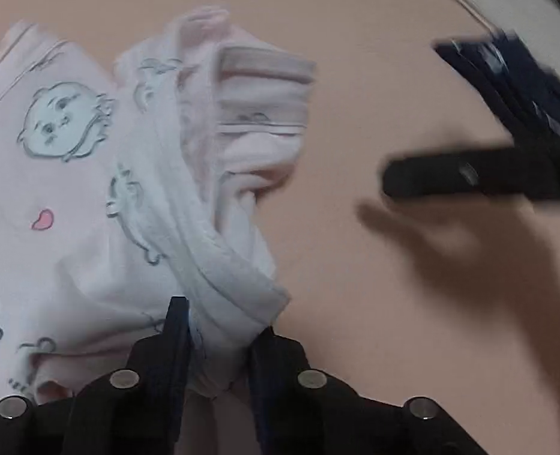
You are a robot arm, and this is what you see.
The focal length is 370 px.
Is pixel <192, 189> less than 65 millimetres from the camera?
No.
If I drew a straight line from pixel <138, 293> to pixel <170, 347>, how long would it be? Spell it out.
Twenty-eight millimetres.
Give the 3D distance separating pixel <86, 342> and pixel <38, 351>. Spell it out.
Seventeen millimetres.
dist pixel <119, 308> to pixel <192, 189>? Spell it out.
Forty-two millimetres.
